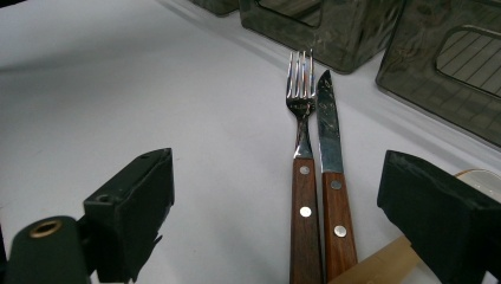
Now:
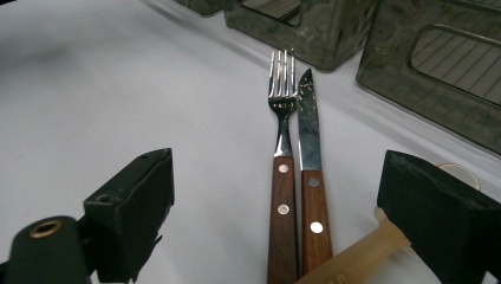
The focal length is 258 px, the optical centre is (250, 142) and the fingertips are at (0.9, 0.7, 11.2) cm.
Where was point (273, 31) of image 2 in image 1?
[290, 31]
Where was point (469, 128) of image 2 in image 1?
[496, 133]
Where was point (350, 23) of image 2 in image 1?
[371, 24]
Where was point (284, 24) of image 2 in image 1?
[302, 24]
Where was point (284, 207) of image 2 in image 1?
[306, 209]
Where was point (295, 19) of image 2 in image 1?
[314, 19]
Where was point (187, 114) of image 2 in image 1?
[202, 113]
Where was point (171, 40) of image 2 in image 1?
[185, 40]
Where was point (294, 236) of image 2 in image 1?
[317, 239]
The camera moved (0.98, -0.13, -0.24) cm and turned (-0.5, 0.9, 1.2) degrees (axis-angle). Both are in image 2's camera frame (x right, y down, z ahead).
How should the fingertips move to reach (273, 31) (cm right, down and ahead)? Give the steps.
Same point in image 1: (290, 31)
Lens distortion: small
Without the rotation = (290, 31) rotated by (0.5, -0.9, -1.2) degrees = (284, 28)
Disparity in x = 284 - 273 = 11 px
Pixels from centre = 284 - 250 = 34 px
Depth = (focal length · move right - pixels from centre · move ahead) / disparity = (258 · 0.98 - 34 · (-0.24)) / 11 = (252.84 - (-8.16)) / 11 = 261 / 11 = 23.7 cm
Right of the camera = (x - centre x) · depth / focal length = (273 - 250) · 23.7 / 258 = 2.1 cm
Down from the camera = (y - centre y) · depth / focal length = (31 - 142) · 23.7 / 258 = -10.2 cm
Offset = (right, down, depth) - fingertips = (2.1, -10.2, 23.7) - (0.9, 0.7, 11.2) = (1.2, -10.9, 12.5) cm
Between the fingers? no
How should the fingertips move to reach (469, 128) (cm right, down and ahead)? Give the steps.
Same point in image 1: (496, 133)
Lens distortion: small
Without the rotation = (496, 133) rotated by (0.5, -0.9, -1.2) degrees = (488, 126)
Disparity in x = 488 - 469 = 19 px
Pixels from centre = 488 - 250 = 238 px
Depth = (focal length · move right - pixels from centre · move ahead) / disparity = (258 · 0.98 - 238 · (-0.24)) / 19 = (252.84 - (-57.12)) / 19 = 309.96 / 19 = 16.3 cm
Right of the camera ≈ 14.0 cm
Down from the camera ≈ -0.9 cm
Offset = (right, down, depth) - fingertips = (14.0, -0.9, 16.3) - (0.9, 0.7, 11.2) = (13.1, -1.6, 5.1) cm
Between the fingers? no
